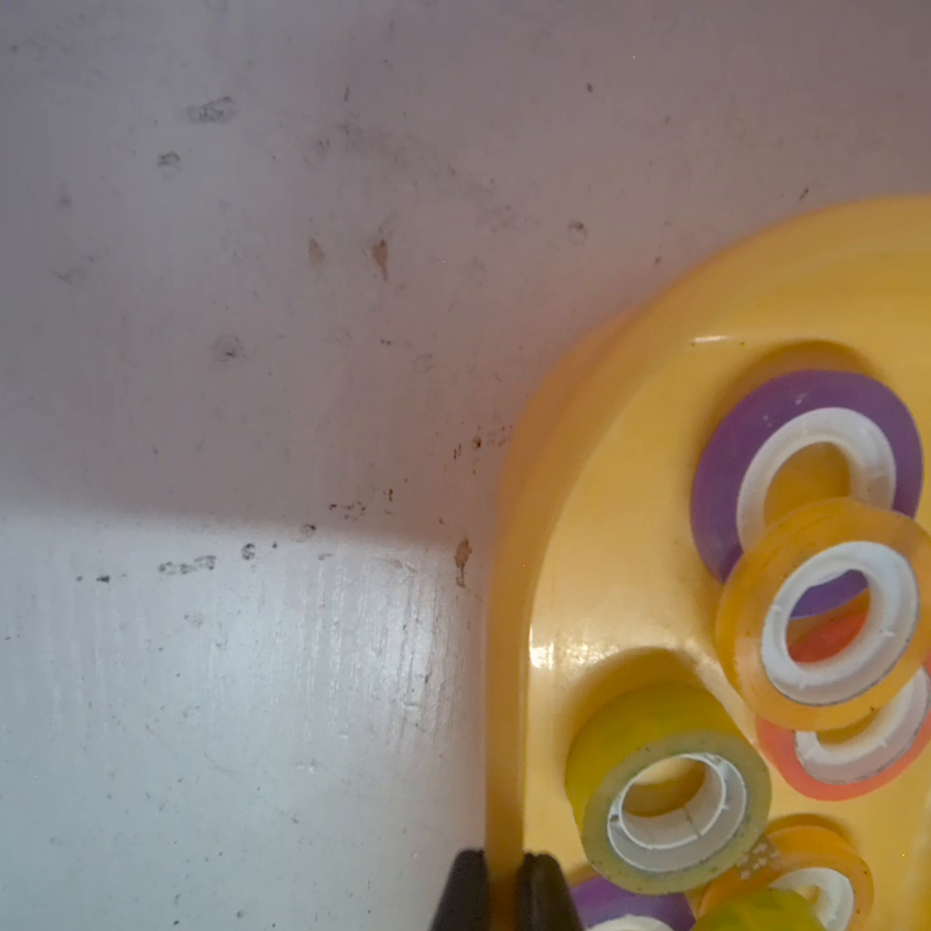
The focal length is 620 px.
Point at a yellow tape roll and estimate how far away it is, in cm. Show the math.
Location: (664, 850)
Opposite edges: (599, 711), (722, 870)
Size in the image = sqrt((722 - 599)^2 + (870 - 711)^2) = 201 px
Physical size: about 5.3 cm
Distance = focal length * physical size / size in the image = 620 * 5.3 / 201 = 16.3 cm
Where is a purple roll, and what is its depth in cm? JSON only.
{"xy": [615, 911], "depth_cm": 17.4}
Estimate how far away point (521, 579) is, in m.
0.088
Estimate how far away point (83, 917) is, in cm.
15.9
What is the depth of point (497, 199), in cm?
12.0
